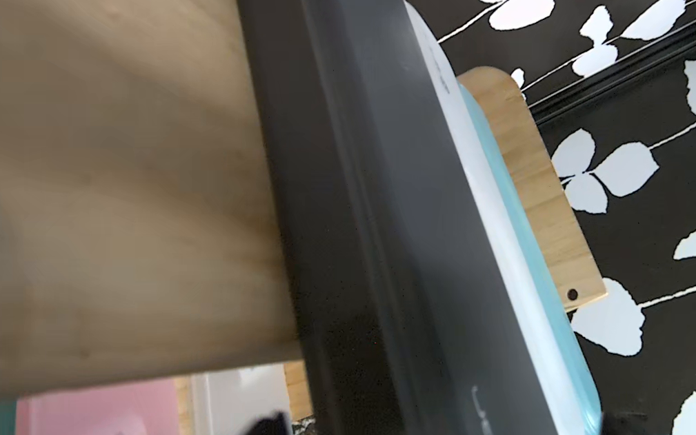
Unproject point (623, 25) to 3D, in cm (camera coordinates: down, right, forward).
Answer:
(-26.5, 40.4, 59.5)

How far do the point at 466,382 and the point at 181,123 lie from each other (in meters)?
0.07

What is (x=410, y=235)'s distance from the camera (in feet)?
0.29

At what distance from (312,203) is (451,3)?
1.568 feet

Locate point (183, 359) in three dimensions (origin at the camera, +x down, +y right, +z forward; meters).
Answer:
(0.018, -0.021, 0.073)

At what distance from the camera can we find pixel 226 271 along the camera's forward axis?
0.08 metres

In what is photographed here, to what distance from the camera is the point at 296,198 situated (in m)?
0.10

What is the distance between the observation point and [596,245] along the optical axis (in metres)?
0.67

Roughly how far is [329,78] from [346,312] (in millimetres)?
45

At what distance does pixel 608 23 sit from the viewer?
0.58 metres

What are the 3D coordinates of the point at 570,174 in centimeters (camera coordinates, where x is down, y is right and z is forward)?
(-6.7, 37.1, 71.6)

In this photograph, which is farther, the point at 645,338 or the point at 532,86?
the point at 532,86

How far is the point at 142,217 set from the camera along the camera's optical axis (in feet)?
0.25

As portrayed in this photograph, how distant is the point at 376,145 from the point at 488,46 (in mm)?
555

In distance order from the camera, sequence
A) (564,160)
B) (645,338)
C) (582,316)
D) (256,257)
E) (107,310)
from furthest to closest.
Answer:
(564,160), (582,316), (645,338), (256,257), (107,310)

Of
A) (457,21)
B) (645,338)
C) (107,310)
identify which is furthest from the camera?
(645,338)

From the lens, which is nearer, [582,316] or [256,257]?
[256,257]

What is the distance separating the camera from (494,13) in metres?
0.53

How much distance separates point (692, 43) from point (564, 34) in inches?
9.88

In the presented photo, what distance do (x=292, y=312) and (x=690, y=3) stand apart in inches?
30.36

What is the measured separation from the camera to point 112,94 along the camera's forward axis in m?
0.08

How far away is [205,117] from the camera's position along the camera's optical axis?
0.10 m

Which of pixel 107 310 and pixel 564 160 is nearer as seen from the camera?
pixel 107 310
